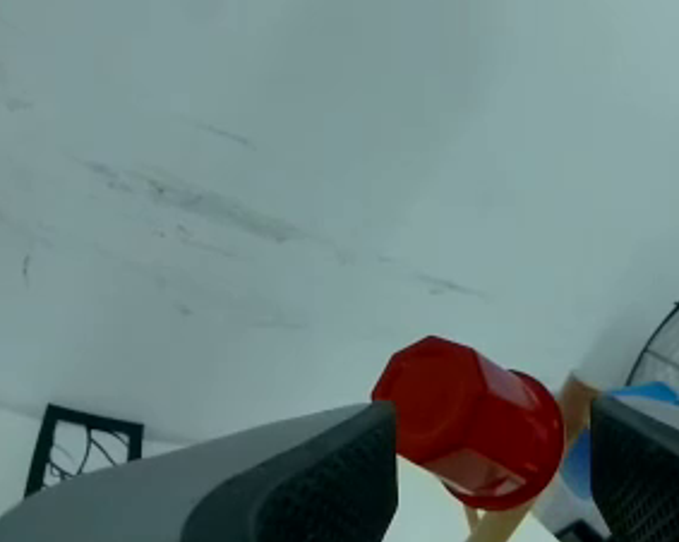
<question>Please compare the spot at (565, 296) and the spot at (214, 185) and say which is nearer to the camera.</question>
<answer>the spot at (214, 185)</answer>
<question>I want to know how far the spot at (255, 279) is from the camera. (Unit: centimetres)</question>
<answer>41.2 cm</answer>
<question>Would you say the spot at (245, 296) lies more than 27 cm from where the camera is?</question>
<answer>yep</answer>
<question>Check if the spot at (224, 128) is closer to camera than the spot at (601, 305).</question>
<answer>yep</answer>
